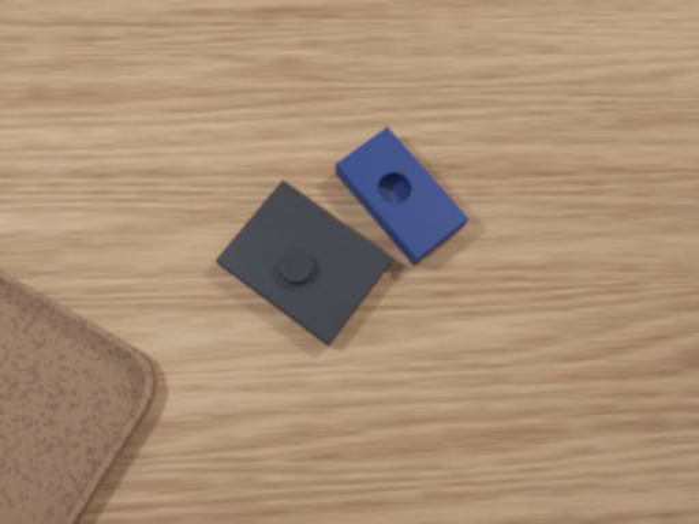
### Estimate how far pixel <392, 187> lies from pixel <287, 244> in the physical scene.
About 86 mm

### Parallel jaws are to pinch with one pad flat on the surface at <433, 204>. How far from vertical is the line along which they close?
About 0°

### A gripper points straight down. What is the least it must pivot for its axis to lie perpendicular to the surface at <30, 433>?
About 0°

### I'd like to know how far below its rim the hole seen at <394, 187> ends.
About 12 mm

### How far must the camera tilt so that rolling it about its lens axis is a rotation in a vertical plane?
About 74°

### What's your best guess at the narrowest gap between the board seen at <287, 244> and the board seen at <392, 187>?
About 11 mm

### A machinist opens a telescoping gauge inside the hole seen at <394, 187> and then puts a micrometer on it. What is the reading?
About 24 mm

